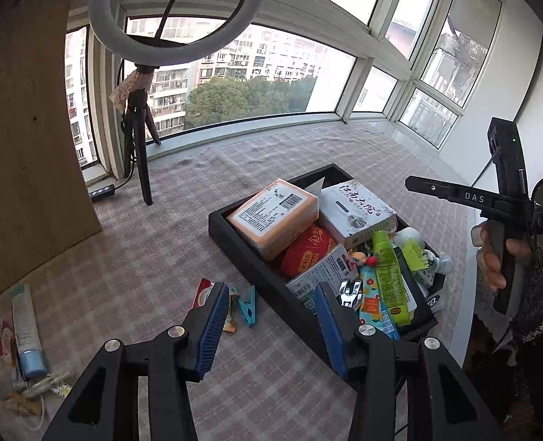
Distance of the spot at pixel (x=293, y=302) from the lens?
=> Somewhere near 24.8 cm.
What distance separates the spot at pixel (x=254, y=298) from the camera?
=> I'd estimate 28.8 cm.
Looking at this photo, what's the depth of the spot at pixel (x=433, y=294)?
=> 31.3 cm or so.
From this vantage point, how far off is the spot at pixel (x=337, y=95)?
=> That's 82.3 cm.
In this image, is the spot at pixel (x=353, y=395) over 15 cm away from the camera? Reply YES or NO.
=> YES.
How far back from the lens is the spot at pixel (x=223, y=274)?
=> 30.2 cm.
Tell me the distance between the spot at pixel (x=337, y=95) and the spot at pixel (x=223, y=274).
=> roughly 87.1 cm
